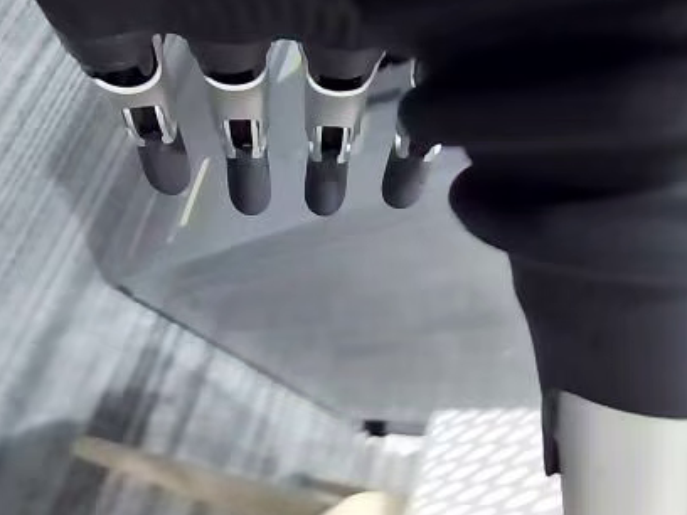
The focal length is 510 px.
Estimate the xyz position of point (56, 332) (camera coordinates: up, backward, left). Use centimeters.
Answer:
(-8.6, -58.2, 32.6)

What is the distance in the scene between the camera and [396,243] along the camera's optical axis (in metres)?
0.42

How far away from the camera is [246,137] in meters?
0.17

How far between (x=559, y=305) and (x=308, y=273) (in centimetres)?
44.9

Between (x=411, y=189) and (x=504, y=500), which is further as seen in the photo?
(x=504, y=500)

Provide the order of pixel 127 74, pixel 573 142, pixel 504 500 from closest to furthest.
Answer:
pixel 573 142, pixel 127 74, pixel 504 500

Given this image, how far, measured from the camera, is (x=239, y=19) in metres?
0.09

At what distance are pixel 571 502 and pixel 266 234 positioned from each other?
431 millimetres

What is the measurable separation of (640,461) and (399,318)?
1.518 ft

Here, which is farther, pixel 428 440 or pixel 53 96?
pixel 53 96

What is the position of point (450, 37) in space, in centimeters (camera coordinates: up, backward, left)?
(2.7, -6.4, -1.3)

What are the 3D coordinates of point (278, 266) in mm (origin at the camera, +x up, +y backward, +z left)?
(-10, -523, 67)

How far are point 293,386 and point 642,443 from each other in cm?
77.5

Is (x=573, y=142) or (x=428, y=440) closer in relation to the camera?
(x=573, y=142)

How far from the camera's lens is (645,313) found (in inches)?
2.37

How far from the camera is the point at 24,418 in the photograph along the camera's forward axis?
548mm

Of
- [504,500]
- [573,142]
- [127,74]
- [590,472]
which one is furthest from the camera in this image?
[504,500]

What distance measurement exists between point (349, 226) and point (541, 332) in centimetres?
35.5

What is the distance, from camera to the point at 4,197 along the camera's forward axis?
0.57 m

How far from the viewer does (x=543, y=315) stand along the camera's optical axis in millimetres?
71

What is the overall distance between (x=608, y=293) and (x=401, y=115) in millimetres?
42

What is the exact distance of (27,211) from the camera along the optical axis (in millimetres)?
583

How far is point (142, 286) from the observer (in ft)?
2.12
